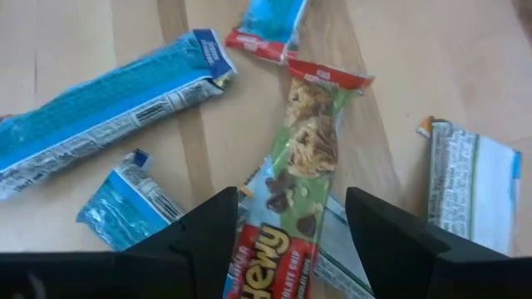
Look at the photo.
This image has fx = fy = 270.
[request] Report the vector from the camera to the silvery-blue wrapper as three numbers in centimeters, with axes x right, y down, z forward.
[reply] (8.0, 1.6, 10.7)
